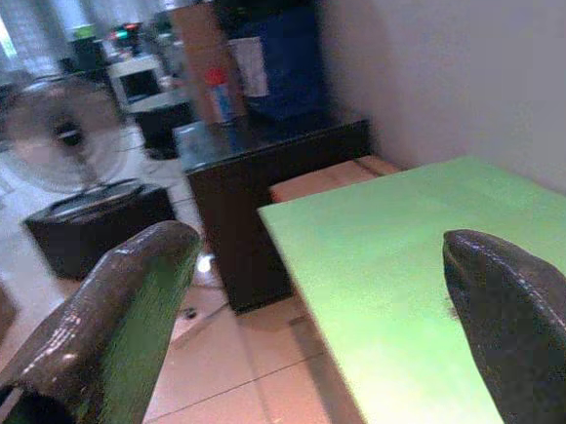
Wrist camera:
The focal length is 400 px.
**Question:** How far off is the spot at x=564, y=404 from whoever took this picture (millimeters)? Use a full sentence.
**Answer:** Along the camera's viewing axis, the spot at x=564, y=404 is 62 millimeters out.

**Question:** Between the spot at x=411, y=117 and the spot at x=370, y=139, which is further from where the shot was taken? Use a full sentence.
**Answer:** Of the spot at x=370, y=139 and the spot at x=411, y=117, the camera is farther from the spot at x=370, y=139.

**Question:** From the camera's viewpoint, is the spot at x=345, y=226 closer in than the spot at x=162, y=341? Reply YES or NO.
**Answer:** NO

**Question:** I need to know: is the spot at x=230, y=9 nearer the camera than the spot at x=564, y=402 is? Reply YES or NO.
**Answer:** NO

